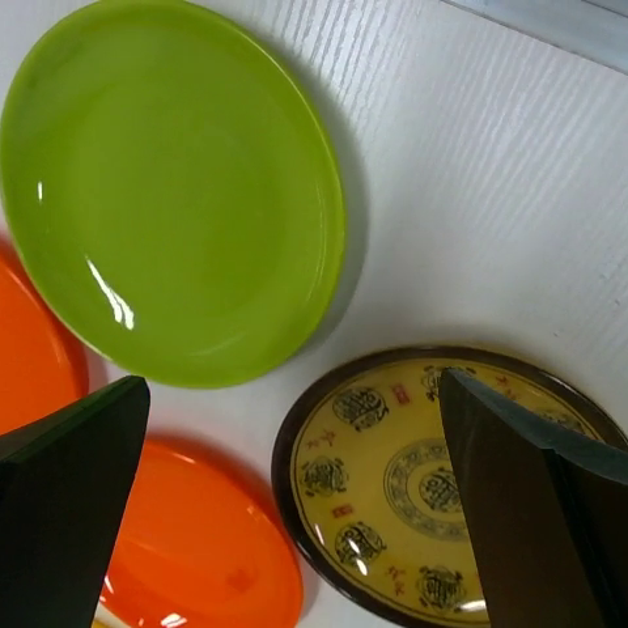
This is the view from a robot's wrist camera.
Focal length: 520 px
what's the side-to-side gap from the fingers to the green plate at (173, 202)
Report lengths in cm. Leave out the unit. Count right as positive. -5.1
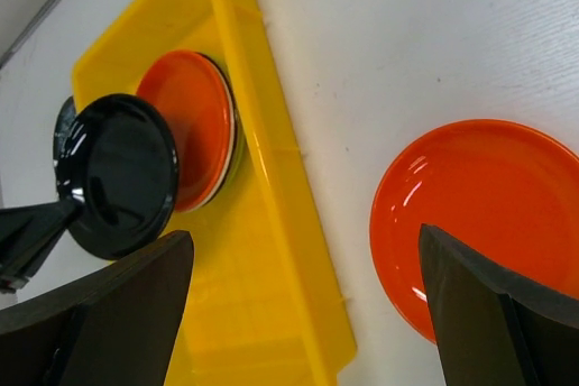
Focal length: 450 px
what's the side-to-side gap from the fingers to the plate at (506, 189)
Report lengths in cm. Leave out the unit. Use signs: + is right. +11.9
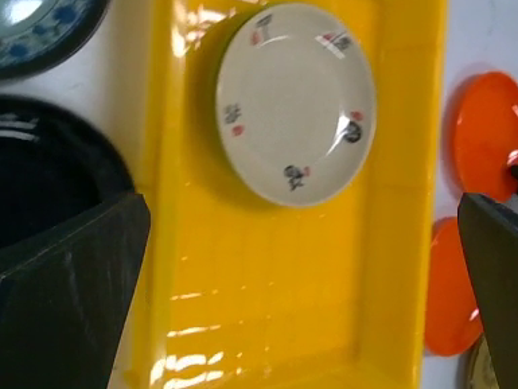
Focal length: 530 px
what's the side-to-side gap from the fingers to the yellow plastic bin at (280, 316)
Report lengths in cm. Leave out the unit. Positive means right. -2.7
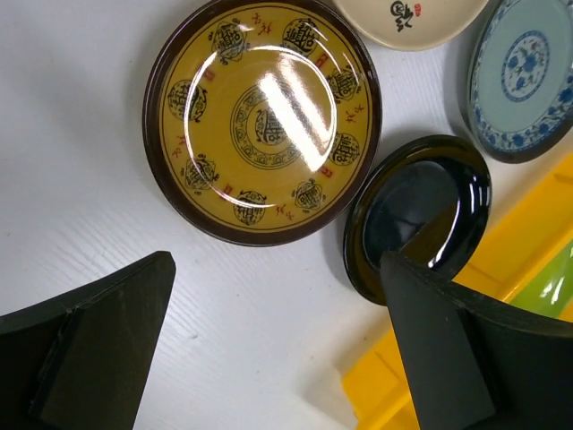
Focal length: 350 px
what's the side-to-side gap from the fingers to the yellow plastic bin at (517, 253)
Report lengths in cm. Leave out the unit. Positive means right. +21.2
